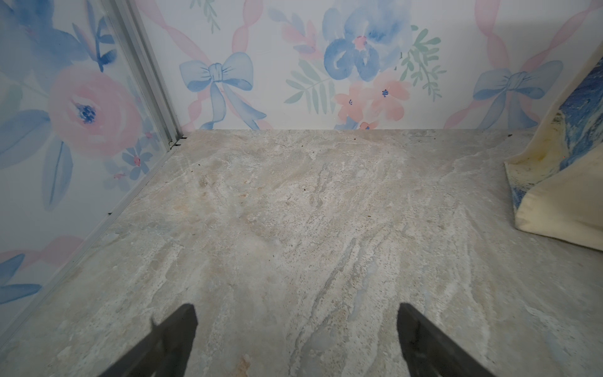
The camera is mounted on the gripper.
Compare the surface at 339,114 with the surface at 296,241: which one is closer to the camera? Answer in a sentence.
The surface at 339,114 and the surface at 296,241 differ in depth, and the closer of them is the surface at 296,241.
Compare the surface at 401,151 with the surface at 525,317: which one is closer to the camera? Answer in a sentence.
The surface at 401,151 and the surface at 525,317 differ in depth, and the closer of them is the surface at 525,317.
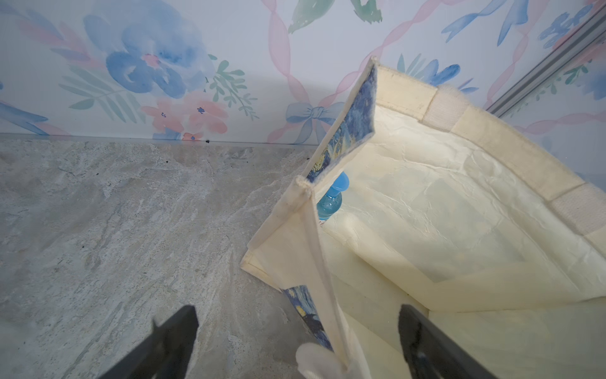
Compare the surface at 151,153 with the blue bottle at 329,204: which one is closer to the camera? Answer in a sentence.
The surface at 151,153 and the blue bottle at 329,204 differ in depth, and the closer of them is the blue bottle at 329,204.
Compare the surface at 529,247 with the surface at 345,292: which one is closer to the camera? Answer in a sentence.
The surface at 529,247 and the surface at 345,292 differ in depth, and the closer of them is the surface at 529,247.
